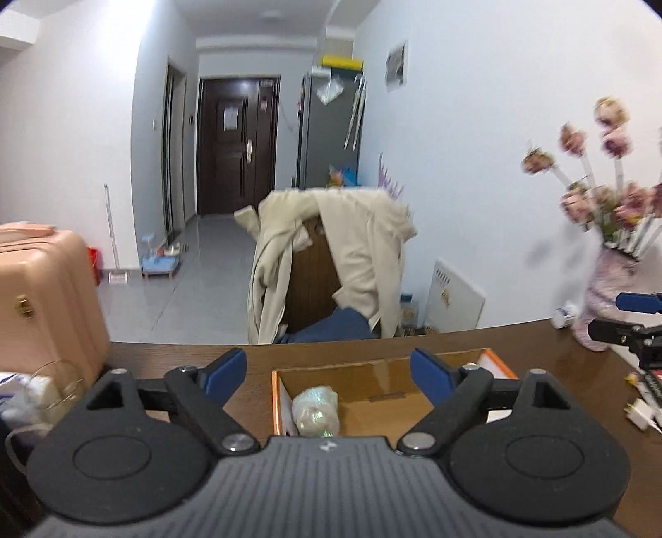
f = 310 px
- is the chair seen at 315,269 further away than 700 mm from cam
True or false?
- true
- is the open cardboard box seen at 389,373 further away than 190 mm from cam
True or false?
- true
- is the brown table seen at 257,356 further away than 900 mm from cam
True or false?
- false
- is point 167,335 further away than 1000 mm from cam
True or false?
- true
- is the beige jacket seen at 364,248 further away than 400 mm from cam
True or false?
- true
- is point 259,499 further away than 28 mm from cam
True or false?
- true
